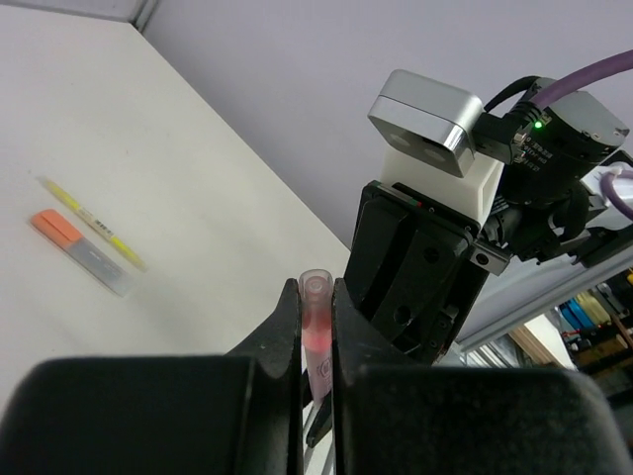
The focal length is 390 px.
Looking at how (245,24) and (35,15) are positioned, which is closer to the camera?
(35,15)

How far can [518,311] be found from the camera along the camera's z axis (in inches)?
31.93

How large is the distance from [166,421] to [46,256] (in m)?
0.43

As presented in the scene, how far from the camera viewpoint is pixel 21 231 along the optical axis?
0.38 meters

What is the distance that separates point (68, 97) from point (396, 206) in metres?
0.55

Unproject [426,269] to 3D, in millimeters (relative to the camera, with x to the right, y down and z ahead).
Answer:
(48, 14, 176)

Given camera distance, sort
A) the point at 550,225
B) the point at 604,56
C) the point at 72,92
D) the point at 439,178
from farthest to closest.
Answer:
the point at 604,56
the point at 72,92
the point at 550,225
the point at 439,178

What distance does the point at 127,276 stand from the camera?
0.42 metres

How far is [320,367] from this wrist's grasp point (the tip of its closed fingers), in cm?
3.9

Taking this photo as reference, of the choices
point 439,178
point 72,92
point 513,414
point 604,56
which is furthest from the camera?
point 604,56

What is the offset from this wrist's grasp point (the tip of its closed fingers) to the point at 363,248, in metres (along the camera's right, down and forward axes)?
(0.022, -0.014, 0.046)

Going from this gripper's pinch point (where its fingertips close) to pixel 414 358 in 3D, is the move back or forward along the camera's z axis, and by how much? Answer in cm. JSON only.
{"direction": "back", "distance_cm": 7.3}

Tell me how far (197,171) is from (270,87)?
0.29m

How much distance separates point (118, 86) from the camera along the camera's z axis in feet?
2.04

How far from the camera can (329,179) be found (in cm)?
84.8

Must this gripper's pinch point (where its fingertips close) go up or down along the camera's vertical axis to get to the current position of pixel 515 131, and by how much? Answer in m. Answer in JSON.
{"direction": "up", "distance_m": 0.059}

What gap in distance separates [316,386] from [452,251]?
0.09m

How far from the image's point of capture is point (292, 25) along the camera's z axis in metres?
0.75

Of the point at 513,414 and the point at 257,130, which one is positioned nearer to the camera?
the point at 513,414

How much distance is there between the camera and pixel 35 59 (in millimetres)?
532

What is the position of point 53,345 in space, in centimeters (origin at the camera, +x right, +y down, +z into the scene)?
(-23.5, 9.4, 33.6)

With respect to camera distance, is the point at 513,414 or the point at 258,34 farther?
the point at 258,34

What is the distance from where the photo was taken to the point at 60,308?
35.8 cm

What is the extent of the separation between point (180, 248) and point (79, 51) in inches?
15.12

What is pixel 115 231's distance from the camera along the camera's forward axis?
45.2 cm

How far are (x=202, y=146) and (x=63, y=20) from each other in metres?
0.30

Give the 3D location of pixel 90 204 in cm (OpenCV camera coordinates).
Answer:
(-27.1, -4.1, 45.0)
